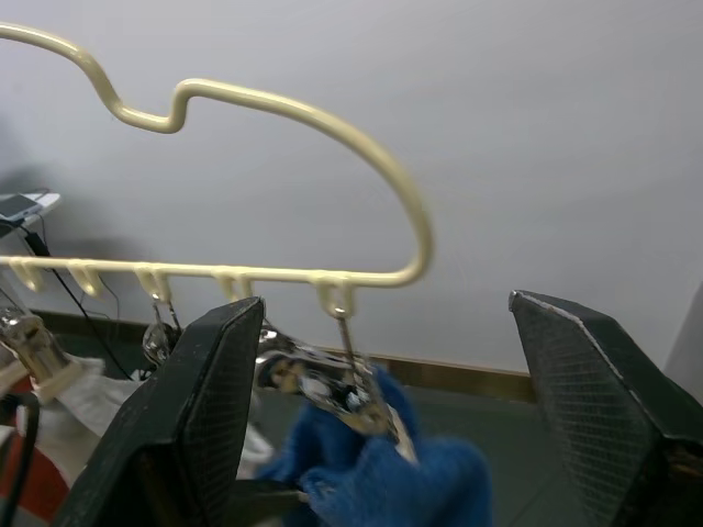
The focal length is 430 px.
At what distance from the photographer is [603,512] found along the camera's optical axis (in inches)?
2.78

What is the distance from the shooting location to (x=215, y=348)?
75mm

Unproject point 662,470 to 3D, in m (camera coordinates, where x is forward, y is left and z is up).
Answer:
(0.060, -0.044, -0.030)

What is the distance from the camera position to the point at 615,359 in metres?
0.070

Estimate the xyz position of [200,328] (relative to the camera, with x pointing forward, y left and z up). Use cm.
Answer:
(8.1, 2.8, -1.3)

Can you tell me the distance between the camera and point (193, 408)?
0.211ft

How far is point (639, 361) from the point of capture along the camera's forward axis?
7.0cm

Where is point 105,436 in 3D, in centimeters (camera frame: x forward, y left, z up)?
(6.3, 3.6, -2.7)

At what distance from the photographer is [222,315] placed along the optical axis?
89mm

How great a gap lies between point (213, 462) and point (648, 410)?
0.221 ft

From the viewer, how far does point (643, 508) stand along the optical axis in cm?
6.4

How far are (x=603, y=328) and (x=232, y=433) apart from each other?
7.1cm

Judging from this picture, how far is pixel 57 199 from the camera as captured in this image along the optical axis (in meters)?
0.956

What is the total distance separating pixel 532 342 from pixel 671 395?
0.034 m

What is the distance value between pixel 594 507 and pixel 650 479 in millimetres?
16

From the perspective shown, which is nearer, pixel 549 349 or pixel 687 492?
pixel 687 492

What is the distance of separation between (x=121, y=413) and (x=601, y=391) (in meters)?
0.078

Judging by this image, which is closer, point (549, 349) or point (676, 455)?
point (676, 455)

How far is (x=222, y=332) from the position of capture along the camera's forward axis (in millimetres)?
79
